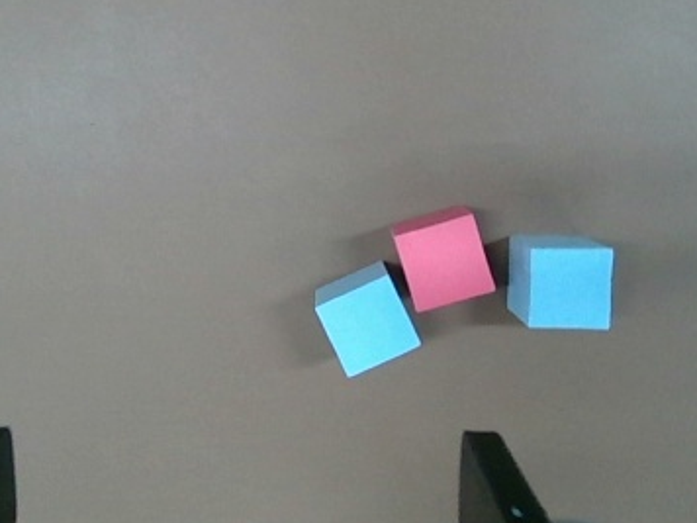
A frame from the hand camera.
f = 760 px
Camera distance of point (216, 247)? About 0.62 m from the camera.
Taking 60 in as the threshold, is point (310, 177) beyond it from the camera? no
